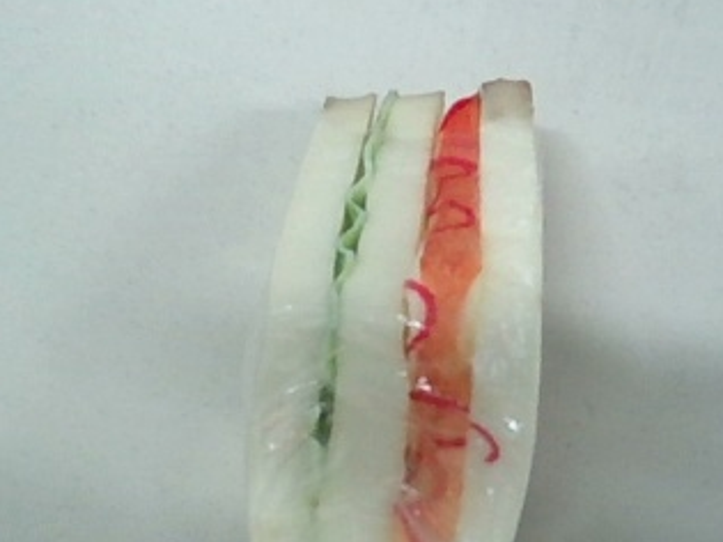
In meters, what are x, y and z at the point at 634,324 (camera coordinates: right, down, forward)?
(0.072, 0.014, 0.229)

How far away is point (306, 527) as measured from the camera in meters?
0.129

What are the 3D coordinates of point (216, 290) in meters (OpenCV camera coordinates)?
(-0.037, 0.006, 0.238)

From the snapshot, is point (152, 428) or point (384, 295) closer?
point (384, 295)

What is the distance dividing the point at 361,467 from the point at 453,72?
0.124m

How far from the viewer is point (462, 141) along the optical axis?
17.7 centimetres

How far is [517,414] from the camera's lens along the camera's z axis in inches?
5.44

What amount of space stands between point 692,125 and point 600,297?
49 mm

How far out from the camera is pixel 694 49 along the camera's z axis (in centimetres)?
21.9

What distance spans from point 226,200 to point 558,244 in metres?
0.086

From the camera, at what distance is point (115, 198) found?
0.237m

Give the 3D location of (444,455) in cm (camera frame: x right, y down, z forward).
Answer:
(1.3, 2.8, 13.3)

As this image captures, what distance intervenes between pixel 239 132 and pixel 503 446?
126mm

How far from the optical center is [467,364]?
14.1 cm

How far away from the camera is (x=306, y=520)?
0.424ft

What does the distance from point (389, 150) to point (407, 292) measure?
0.130 feet

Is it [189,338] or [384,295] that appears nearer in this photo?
[384,295]

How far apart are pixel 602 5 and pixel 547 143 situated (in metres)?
0.035

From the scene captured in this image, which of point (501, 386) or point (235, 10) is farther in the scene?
point (235, 10)

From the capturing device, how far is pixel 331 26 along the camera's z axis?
0.227m

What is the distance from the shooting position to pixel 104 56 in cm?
23.3
